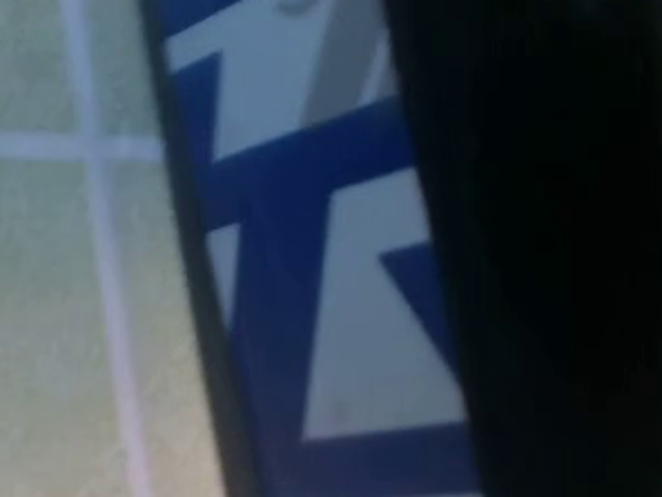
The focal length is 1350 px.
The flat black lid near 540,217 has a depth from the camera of 0.137m.
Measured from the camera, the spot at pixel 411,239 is 0.129m away.
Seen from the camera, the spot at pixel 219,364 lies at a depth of 0.151m.
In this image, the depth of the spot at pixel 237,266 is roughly 0.148m.
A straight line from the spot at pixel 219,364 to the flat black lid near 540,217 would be 0.039m long.
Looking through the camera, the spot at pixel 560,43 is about 0.143m away.
